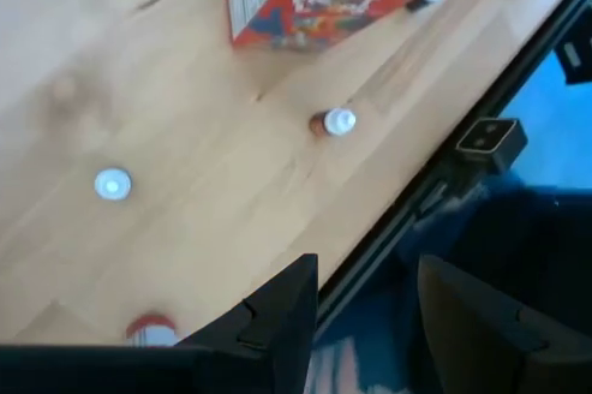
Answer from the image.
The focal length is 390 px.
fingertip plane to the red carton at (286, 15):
14 centimetres
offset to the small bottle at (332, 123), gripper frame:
1 centimetre to the left, 1 centimetre up, 18 centimetres forward
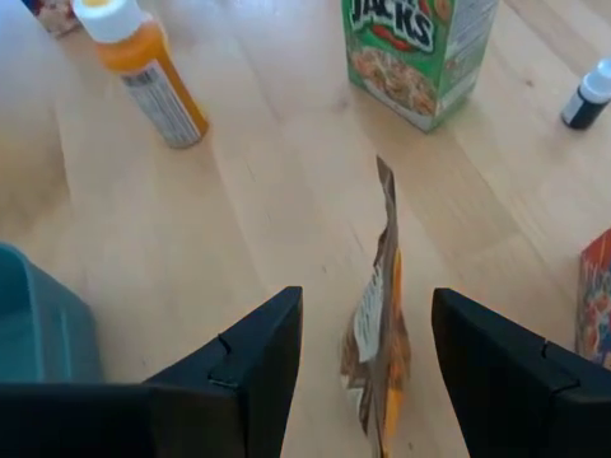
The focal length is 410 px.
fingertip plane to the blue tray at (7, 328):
9 centimetres
